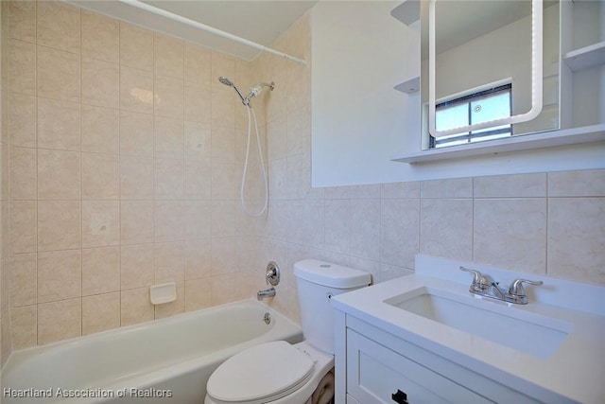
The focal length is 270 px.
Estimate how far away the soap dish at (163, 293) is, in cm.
184.6
